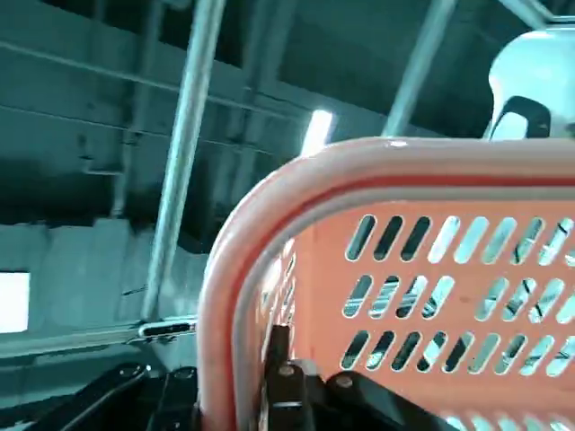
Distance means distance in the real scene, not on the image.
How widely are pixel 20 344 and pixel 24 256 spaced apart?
2.05 meters

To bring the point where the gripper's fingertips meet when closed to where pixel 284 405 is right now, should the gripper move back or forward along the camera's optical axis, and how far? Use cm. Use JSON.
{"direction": "back", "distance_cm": 7.0}

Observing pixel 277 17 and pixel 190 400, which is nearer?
pixel 190 400

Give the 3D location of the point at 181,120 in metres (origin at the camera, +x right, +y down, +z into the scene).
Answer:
(-0.226, -0.203, 0.731)

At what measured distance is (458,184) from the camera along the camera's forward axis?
7.7 centimetres

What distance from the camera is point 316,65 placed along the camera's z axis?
2818 millimetres

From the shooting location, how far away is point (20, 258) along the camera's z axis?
2.38 meters

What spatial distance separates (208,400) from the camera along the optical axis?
9.1cm

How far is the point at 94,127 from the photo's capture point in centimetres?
227.5

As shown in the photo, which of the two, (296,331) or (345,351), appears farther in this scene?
(345,351)

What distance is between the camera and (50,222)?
2397 mm

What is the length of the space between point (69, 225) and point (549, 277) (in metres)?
2.81

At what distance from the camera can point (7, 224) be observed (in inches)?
88.99

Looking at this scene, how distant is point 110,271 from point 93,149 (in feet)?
3.15

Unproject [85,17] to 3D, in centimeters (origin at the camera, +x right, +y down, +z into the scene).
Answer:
(-116.7, -115.0, 198.6)

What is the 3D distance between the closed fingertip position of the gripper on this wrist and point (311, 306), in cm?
7.9

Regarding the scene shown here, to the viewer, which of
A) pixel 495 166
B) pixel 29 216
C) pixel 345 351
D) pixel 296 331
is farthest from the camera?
pixel 29 216

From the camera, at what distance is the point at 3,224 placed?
7.382 feet

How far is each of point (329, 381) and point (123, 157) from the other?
8.723ft

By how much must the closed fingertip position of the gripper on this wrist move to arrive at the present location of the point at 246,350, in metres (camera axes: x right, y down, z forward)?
(-0.002, -0.020, -0.066)

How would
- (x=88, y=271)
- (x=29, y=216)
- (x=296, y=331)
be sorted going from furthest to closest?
(x=88, y=271) > (x=29, y=216) > (x=296, y=331)

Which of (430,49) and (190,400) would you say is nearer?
(190,400)

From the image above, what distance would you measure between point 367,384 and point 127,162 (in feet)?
8.78

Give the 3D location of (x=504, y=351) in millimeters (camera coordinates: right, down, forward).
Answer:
(147, 92, 235)

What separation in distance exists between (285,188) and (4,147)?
2.71 metres

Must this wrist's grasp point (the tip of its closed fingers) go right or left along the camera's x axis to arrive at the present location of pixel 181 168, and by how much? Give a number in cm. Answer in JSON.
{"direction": "left", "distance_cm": 22.6}

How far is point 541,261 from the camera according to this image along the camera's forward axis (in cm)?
21.8
